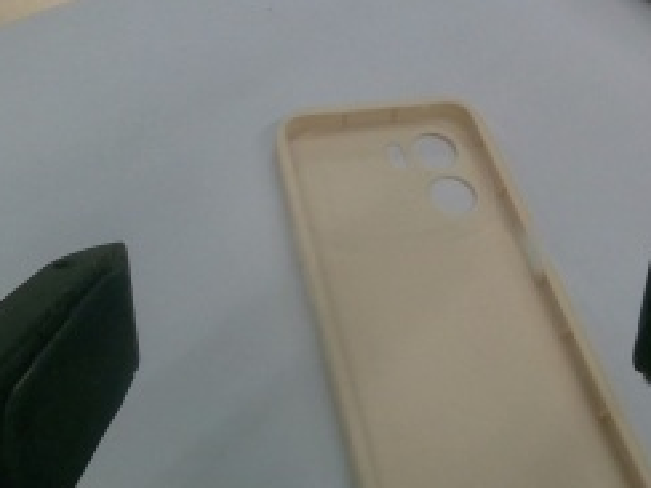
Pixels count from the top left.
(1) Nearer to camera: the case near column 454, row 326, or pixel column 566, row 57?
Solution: case near column 454, row 326
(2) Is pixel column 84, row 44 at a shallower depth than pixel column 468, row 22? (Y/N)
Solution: Y.
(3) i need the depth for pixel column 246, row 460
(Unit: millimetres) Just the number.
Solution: 156
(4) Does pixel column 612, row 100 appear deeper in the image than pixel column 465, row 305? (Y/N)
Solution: Y.
